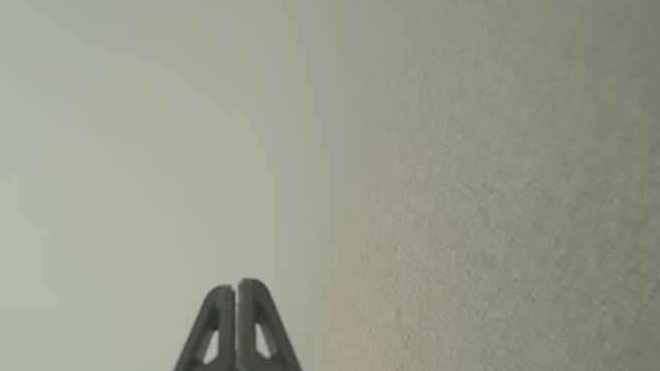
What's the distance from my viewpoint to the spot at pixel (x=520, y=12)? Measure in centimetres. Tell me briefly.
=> Relative to the camera, the spot at pixel (x=520, y=12) sits at a depth of 21.2 centimetres.
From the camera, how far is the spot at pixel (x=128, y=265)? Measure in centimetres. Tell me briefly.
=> The estimated depth of the spot at pixel (x=128, y=265) from the camera is 76.1 centimetres.
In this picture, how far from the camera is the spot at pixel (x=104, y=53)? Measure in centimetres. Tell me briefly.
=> The spot at pixel (x=104, y=53) appears at a camera distance of 62.4 centimetres.
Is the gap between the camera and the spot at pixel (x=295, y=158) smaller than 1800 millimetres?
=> yes
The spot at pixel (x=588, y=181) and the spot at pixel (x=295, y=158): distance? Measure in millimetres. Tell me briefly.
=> Straight-line distance, the spot at pixel (x=588, y=181) to the spot at pixel (x=295, y=158): 589 millimetres.
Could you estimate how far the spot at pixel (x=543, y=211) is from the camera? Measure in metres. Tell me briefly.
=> Relative to the camera, the spot at pixel (x=543, y=211) sits at a depth of 0.191 metres.
